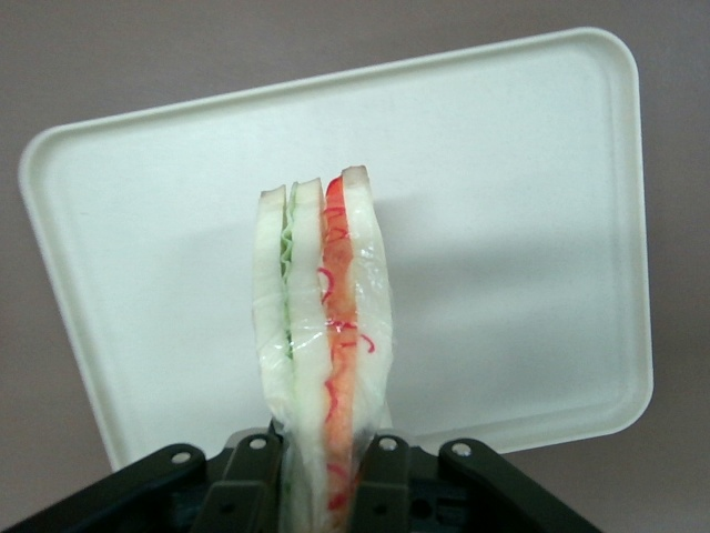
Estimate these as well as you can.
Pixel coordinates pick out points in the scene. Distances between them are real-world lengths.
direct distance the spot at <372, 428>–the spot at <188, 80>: 0.24 m
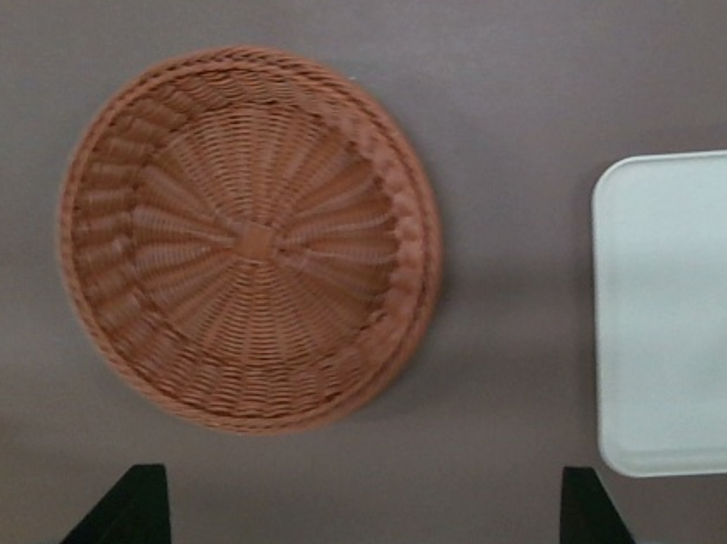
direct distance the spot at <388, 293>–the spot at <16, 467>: 0.39 m
